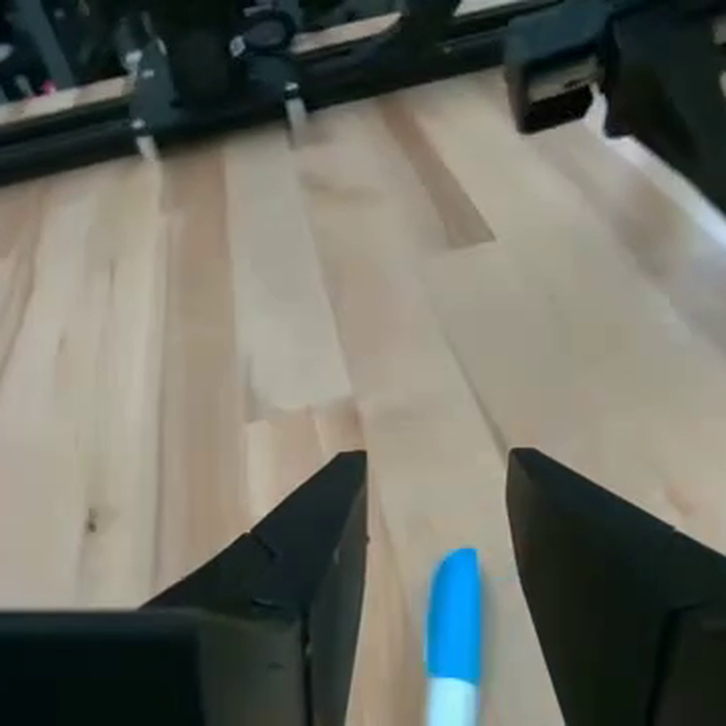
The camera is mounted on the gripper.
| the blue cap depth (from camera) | 176 millimetres. |
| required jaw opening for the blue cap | 14 millimetres. |
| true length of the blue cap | 34 millimetres. |
